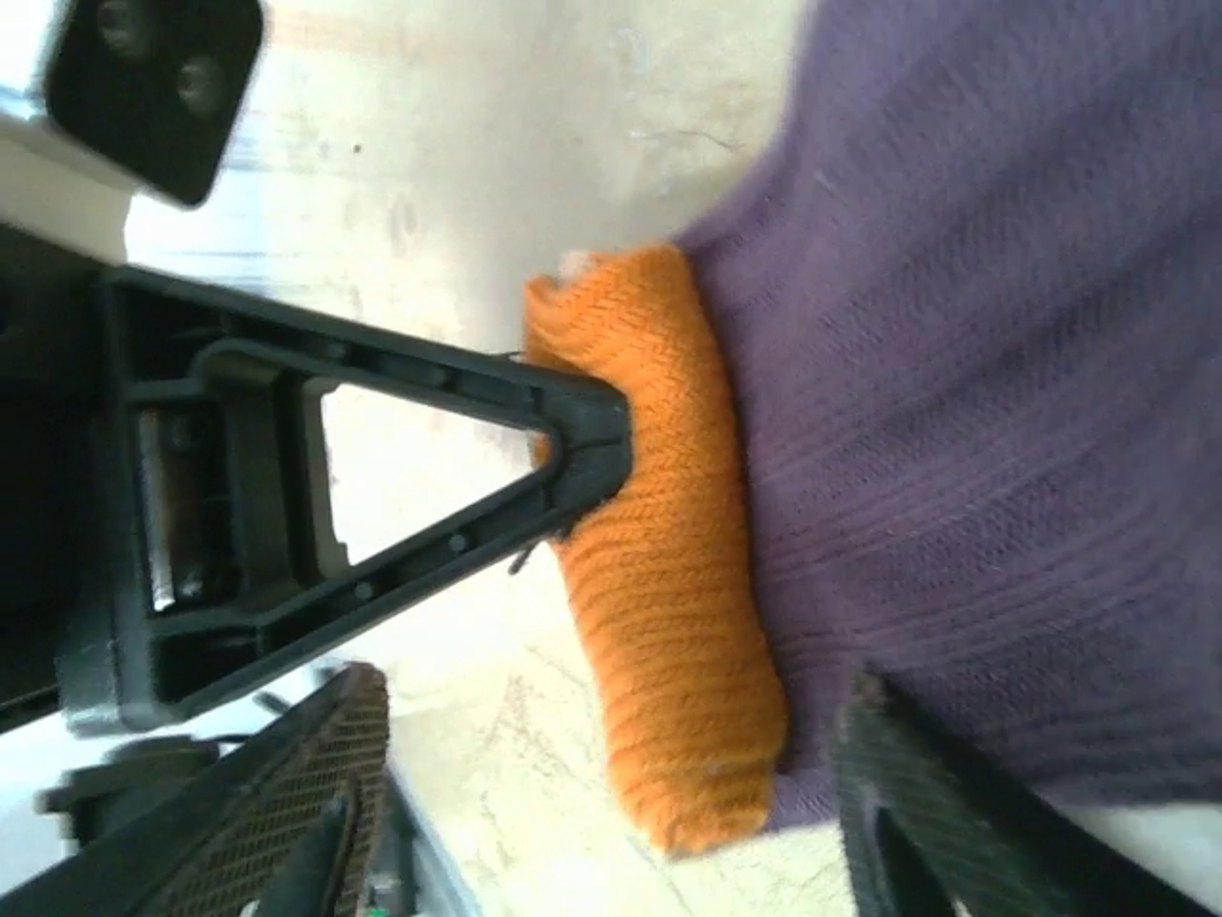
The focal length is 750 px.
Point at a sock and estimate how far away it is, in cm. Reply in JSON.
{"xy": [655, 564], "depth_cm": 10.5}
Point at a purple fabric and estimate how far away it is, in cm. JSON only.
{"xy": [961, 276], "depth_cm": 8.2}
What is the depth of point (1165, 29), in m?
0.065
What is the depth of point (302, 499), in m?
0.126
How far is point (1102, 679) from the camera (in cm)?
7.5
